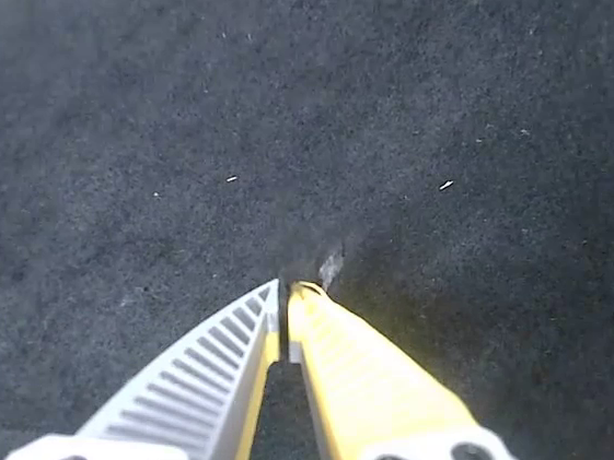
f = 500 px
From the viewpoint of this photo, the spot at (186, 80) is 15.7cm away.
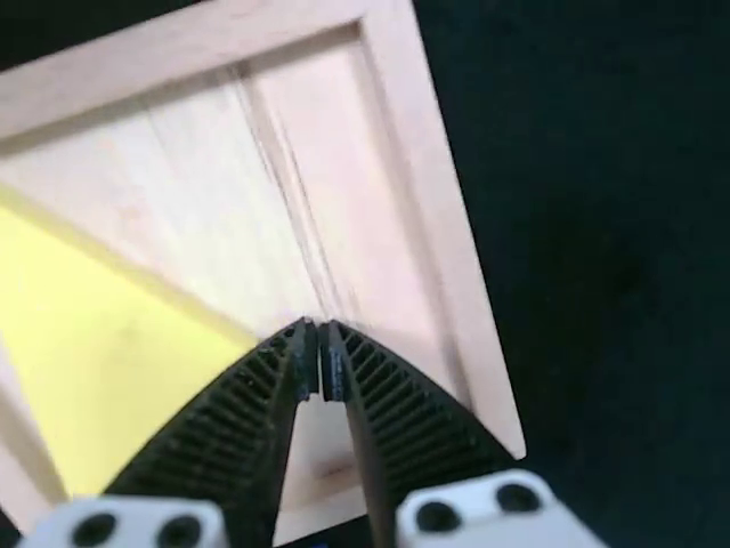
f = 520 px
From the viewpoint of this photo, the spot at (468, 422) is 9.7cm away.
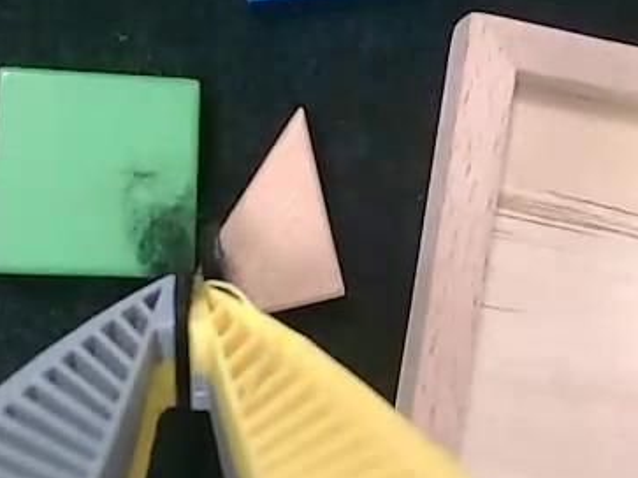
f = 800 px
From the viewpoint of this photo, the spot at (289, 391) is 10.6cm away.
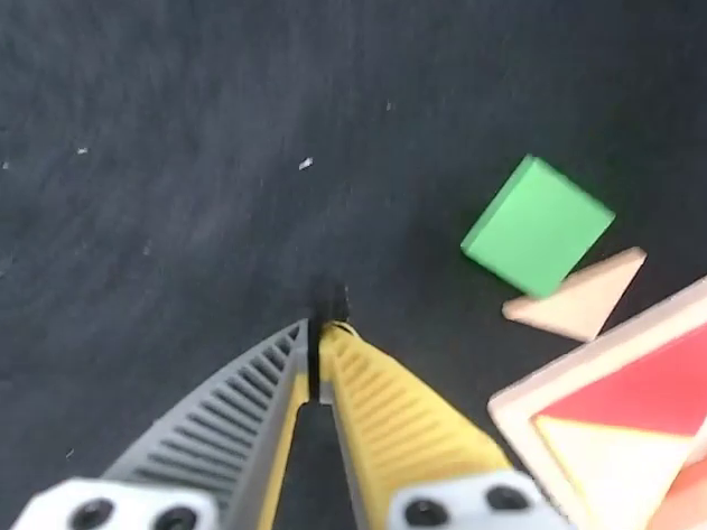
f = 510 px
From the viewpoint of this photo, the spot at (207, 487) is 7.8cm away.
